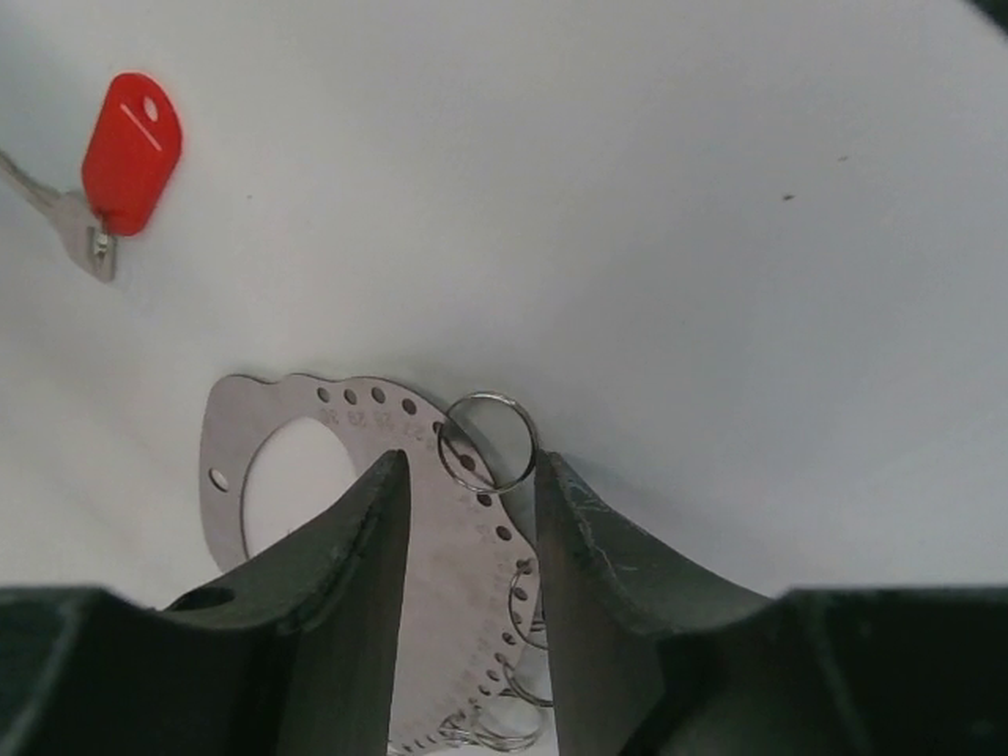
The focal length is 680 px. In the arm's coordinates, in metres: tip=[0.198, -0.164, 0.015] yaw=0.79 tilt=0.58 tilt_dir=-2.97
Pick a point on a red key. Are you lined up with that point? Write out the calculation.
Red key: pixel (131, 158)
Where the gripper would land: (493, 438)
Offset right in the image ≈ -0.098 m
Offset up in the image ≈ 0.055 m
Image right, in the arm's axes = (cos(yaw), sin(yaw)) = (cos(0.79), sin(0.79)) = (0.704, 0.710)
Image up, in the arm's axes = (-sin(yaw), cos(yaw)) = (-0.710, 0.704)
Move = offset right * image right + offset up * image up = -0.098 * (0.704, 0.710) + 0.055 * (-0.710, 0.704) = (-0.108, -0.031) m
Goal = tip + move = (0.198, -0.164) + (-0.108, -0.031) = (0.090, -0.195) m
Length of the move = sqrt((-0.108)^2 + (-0.031)^2) = 0.112 m
Lined up (within 0.02 m)? 0.112 >= 0.02, so no
